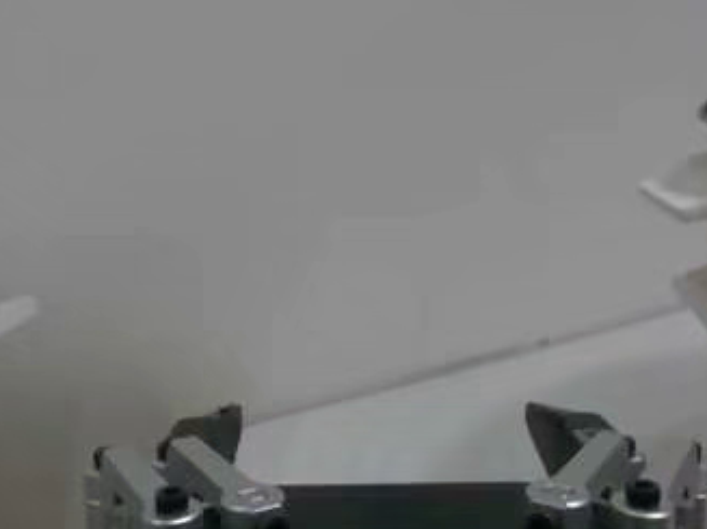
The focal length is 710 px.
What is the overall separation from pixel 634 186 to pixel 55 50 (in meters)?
0.575

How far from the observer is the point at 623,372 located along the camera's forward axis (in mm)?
604

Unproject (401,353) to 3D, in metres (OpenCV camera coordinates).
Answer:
(0.049, 0.090, 0.729)

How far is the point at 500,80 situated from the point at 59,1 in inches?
16.96

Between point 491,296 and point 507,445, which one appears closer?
point 507,445

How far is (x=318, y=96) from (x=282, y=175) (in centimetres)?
8.5

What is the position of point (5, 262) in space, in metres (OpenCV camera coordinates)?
(-0.370, -0.002, 0.750)

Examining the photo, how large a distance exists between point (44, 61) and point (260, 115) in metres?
0.224

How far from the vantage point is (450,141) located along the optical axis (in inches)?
26.45

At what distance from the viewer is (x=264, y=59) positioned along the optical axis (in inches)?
26.43

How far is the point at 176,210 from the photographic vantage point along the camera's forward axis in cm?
71.7

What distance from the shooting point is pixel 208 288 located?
73.3 cm

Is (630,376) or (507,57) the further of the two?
(507,57)

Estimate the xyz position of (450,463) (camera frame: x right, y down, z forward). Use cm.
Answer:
(7.5, 15.3, 55.0)

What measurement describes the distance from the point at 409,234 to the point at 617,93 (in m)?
0.231

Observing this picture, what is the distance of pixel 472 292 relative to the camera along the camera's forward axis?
70.6 cm

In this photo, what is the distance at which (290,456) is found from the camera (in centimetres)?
64.6

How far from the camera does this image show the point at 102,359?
0.766 m

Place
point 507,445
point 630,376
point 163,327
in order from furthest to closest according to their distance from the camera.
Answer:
point 163,327 → point 630,376 → point 507,445

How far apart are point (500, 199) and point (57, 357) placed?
1.638 feet

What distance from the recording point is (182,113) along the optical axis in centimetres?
69.2

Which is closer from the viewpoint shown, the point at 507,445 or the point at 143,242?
the point at 507,445

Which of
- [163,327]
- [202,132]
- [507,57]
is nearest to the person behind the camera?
[507,57]
